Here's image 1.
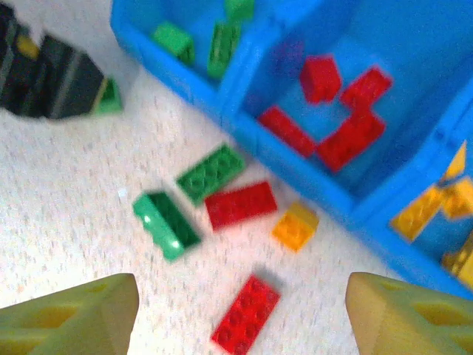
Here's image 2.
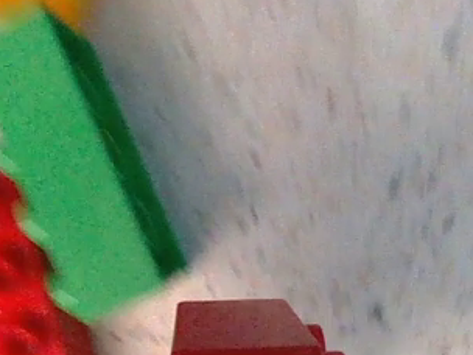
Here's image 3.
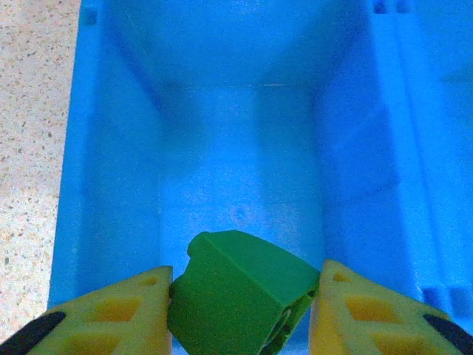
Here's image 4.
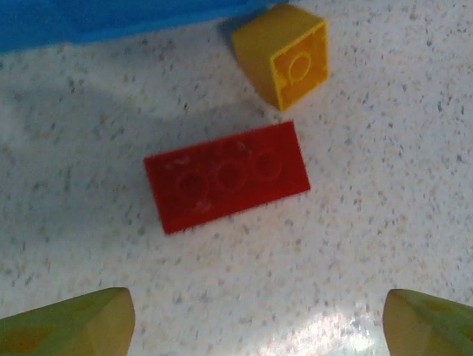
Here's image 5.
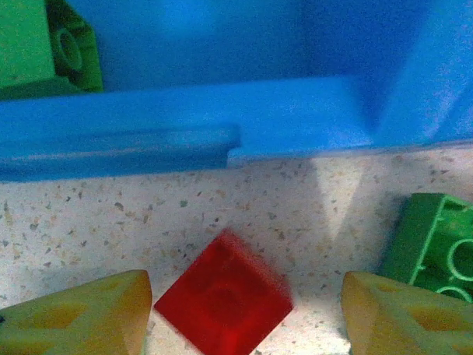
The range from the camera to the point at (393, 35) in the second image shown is 0.151 m.
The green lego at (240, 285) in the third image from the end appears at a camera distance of 0.074 m.
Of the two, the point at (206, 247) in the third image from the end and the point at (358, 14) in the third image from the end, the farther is the point at (358, 14) in the third image from the end.
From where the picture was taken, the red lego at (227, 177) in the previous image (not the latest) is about 0.139 m away.
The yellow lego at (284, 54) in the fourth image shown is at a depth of 0.145 m.
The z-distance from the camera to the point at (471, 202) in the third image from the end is 0.223 m.
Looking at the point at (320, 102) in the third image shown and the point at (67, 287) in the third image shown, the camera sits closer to the point at (67, 287) in the third image shown.
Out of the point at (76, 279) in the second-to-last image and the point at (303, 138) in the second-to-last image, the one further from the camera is the point at (303, 138) in the second-to-last image.
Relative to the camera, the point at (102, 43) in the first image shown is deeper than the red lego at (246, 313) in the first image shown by 0.107 m.
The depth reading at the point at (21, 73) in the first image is 0.191 m.
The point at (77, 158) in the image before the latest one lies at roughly 0.149 m from the camera.
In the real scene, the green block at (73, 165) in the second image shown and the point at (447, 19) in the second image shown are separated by 0.095 m, point to point.
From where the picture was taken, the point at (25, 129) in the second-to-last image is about 0.145 m away.
